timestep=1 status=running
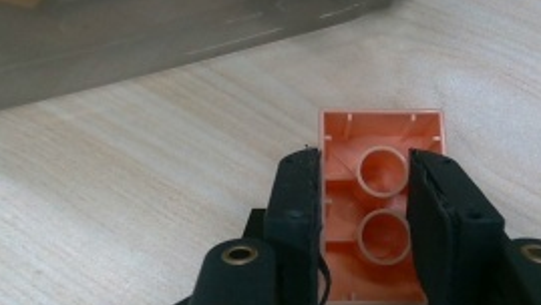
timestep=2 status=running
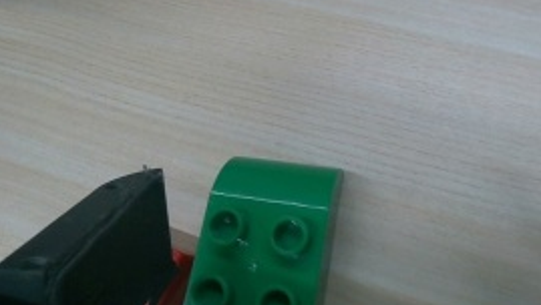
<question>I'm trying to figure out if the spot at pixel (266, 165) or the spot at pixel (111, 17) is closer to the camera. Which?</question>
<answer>spot at pixel (266, 165)</answer>
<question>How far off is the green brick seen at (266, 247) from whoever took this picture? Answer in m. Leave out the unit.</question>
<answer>0.11</answer>
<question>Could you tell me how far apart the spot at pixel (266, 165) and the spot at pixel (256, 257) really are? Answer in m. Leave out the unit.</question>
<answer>0.03</answer>
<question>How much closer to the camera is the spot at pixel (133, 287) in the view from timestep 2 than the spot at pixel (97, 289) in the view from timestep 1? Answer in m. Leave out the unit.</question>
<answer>0.05</answer>
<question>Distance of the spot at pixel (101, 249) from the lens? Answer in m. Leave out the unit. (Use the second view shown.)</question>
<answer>0.07</answer>
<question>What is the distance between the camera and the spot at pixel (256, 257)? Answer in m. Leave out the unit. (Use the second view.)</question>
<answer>0.11</answer>
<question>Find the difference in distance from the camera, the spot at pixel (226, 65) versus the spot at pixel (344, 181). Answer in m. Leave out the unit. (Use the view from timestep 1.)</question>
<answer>0.04</answer>
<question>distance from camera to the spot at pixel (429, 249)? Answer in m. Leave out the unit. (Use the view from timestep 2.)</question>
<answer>0.12</answer>
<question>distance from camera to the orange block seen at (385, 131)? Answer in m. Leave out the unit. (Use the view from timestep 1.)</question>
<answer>0.11</answer>
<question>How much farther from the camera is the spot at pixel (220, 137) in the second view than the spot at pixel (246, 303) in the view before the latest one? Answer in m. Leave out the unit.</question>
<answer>0.08</answer>
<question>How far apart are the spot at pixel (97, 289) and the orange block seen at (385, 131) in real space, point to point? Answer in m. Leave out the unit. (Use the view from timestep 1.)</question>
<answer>0.09</answer>
